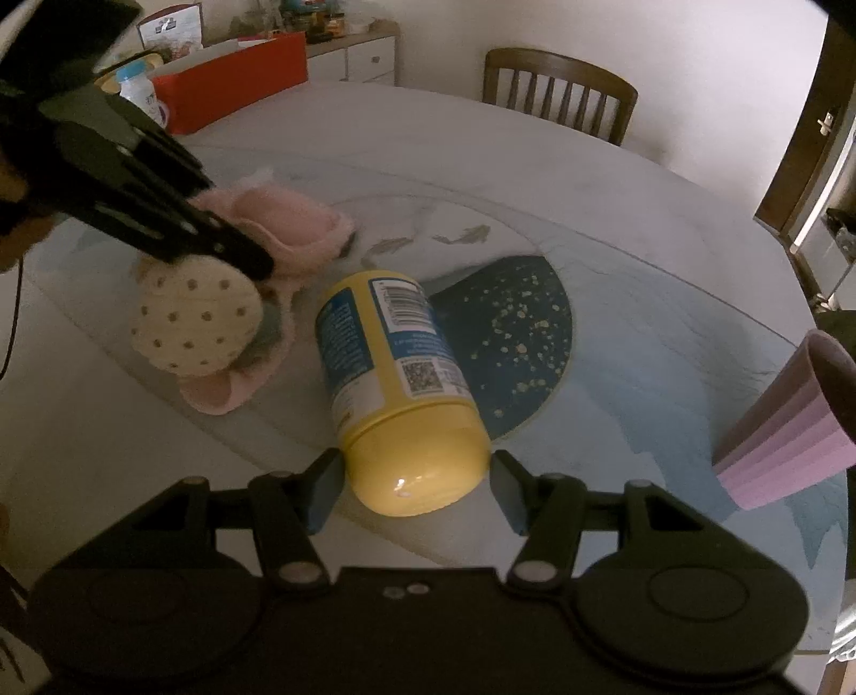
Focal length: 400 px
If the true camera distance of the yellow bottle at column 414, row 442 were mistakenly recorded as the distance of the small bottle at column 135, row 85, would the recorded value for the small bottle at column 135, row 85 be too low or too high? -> Too low
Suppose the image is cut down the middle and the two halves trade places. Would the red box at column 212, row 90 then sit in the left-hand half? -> No
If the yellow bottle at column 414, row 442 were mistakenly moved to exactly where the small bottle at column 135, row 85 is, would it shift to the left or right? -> Left
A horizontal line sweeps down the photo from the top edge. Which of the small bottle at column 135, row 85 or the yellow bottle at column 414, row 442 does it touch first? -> The small bottle
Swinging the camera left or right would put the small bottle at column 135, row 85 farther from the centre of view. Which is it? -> Right
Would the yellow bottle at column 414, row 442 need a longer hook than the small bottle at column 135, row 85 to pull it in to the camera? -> No
